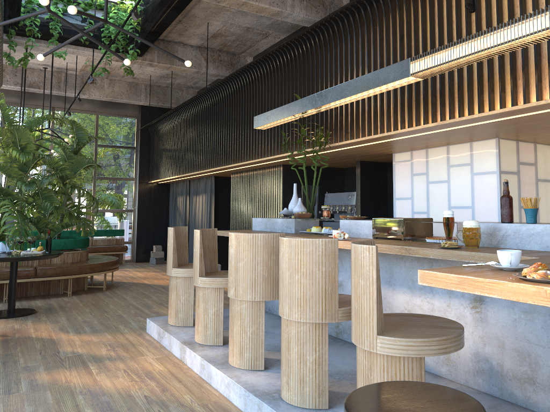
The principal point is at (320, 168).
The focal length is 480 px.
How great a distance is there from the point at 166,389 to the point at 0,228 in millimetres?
5614

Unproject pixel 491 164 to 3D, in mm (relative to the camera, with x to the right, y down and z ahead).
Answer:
(1768, -31, 4939)

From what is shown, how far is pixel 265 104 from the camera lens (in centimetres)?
709

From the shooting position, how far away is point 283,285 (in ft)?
9.45

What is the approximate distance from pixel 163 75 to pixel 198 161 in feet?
9.70

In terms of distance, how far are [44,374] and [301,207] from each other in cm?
270

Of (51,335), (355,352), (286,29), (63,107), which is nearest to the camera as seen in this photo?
(355,352)

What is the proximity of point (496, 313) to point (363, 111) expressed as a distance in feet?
8.95

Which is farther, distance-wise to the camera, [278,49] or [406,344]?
[278,49]

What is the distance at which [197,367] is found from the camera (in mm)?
3755

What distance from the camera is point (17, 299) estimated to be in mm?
6972

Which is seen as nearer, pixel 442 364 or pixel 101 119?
pixel 442 364

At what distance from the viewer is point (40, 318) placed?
226 inches

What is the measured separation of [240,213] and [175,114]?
323 cm

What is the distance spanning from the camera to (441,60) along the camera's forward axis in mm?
3436

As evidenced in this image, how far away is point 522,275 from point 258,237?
2.18 m

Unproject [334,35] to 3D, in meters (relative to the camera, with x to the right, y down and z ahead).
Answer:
(0.16, -1.56, 5.62)

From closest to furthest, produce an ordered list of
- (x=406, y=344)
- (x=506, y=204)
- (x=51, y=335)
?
(x=406, y=344)
(x=506, y=204)
(x=51, y=335)

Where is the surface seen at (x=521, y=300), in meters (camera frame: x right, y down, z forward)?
(0.62, 0.41, 1.47)

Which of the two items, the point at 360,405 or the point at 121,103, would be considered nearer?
the point at 360,405

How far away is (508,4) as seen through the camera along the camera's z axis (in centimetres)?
367

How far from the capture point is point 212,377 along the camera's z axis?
3482 millimetres

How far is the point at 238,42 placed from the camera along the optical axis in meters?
8.93
